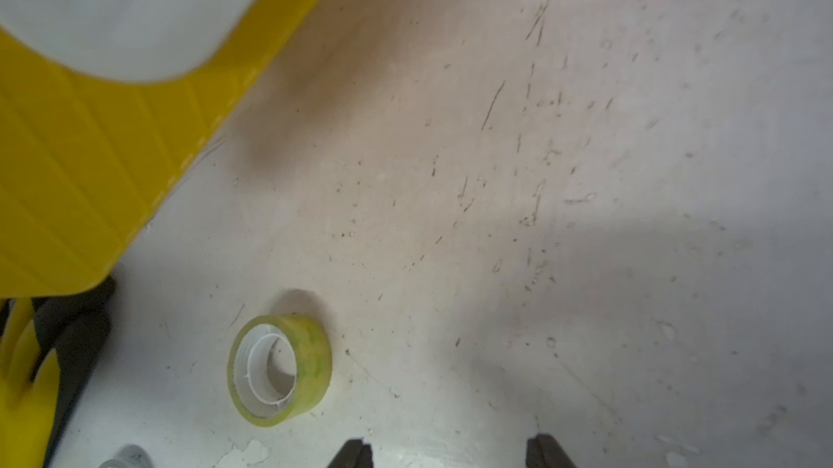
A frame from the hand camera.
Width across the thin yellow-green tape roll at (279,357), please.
That'd be about 1.8 in.
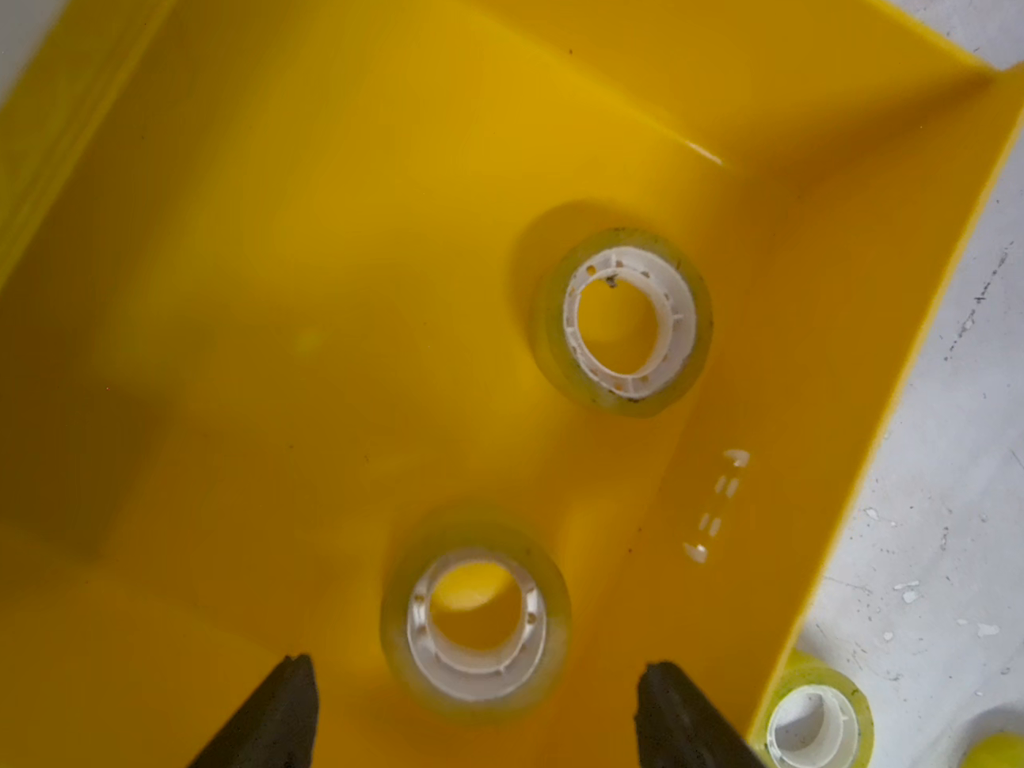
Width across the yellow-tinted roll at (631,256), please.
That'd be about 1.8 in.
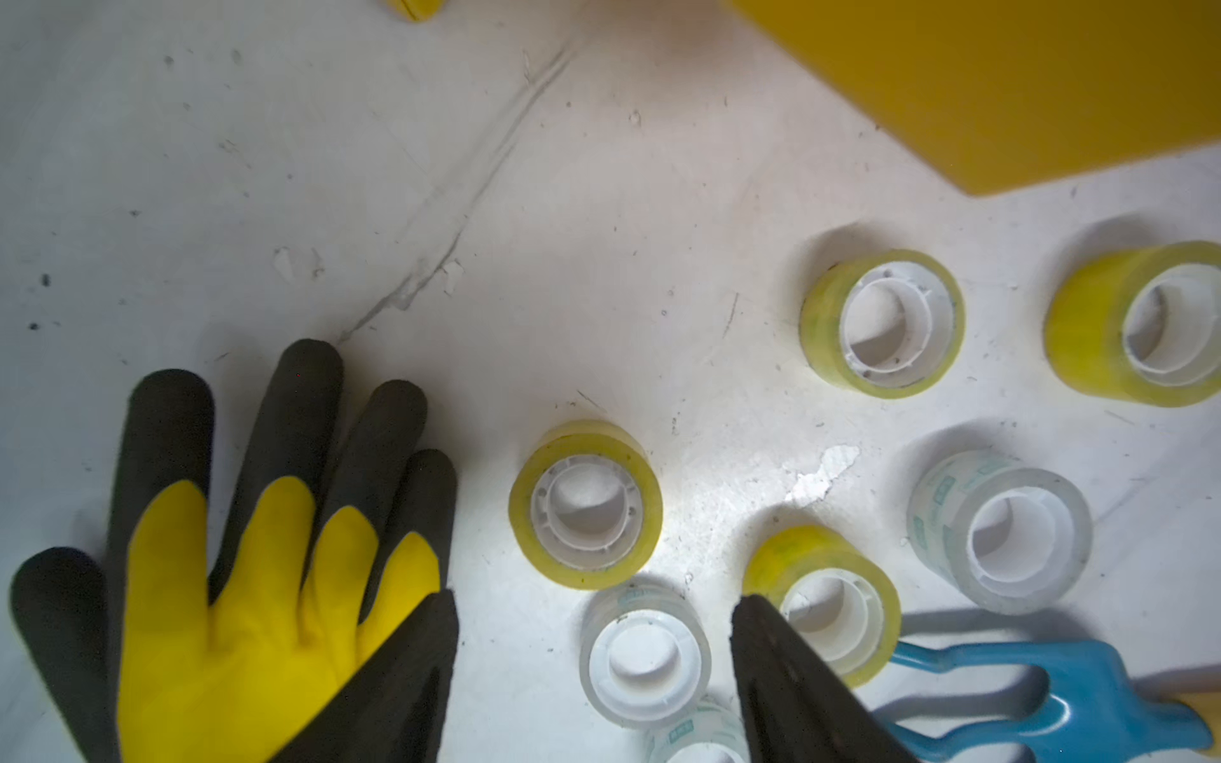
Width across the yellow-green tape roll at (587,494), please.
That'd be about 1.9 in.
